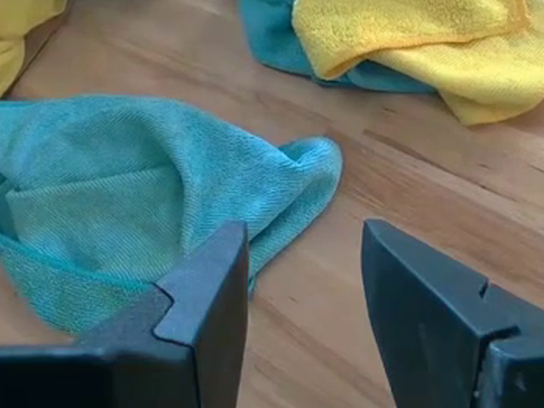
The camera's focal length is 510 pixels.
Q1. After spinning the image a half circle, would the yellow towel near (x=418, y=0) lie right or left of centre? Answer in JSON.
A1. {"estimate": "left"}

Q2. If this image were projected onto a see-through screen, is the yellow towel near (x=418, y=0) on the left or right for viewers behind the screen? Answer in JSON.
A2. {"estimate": "left"}

